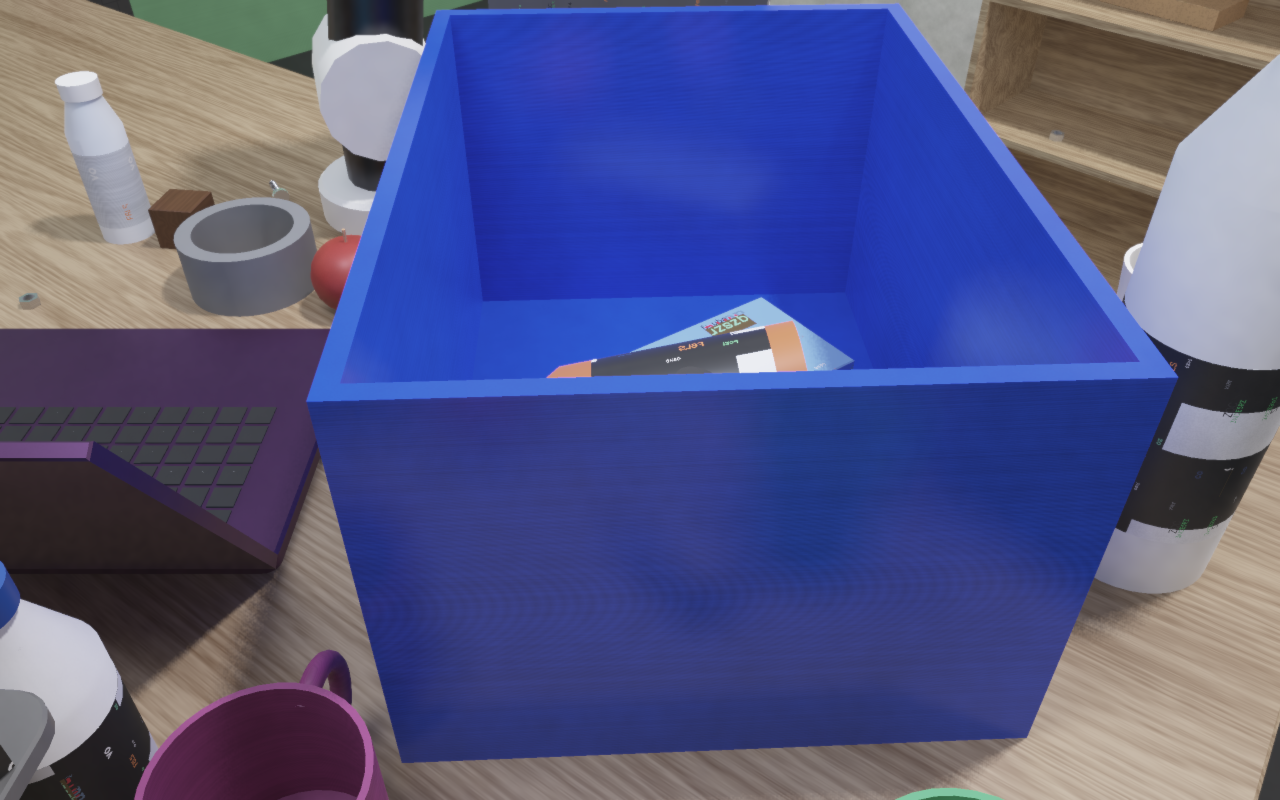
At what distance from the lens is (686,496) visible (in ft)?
1.25

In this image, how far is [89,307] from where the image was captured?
78.2 cm

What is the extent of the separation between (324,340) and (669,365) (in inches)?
12.66

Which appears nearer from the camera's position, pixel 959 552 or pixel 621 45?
pixel 959 552

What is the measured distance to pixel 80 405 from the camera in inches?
26.39

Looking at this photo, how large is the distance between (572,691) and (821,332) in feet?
1.26

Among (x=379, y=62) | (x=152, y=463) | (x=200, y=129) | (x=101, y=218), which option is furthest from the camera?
(x=200, y=129)

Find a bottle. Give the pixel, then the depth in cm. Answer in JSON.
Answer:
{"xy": [104, 160], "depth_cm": 81.1}

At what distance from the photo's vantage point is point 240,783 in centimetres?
44.2

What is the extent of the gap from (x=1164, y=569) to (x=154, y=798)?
19.67 inches

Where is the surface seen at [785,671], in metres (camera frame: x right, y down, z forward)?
(0.064, 0.120, 0.450)

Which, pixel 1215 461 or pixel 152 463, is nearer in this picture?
pixel 1215 461

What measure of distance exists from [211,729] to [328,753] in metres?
0.05

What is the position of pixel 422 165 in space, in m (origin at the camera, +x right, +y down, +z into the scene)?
(-0.113, -0.122, 0.530)

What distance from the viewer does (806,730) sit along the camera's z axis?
1.574 ft

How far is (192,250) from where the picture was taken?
0.76 m

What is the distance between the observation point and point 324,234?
0.87 m

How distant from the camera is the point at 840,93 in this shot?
0.69m

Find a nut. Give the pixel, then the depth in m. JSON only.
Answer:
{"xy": [29, 301], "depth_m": 0.776}
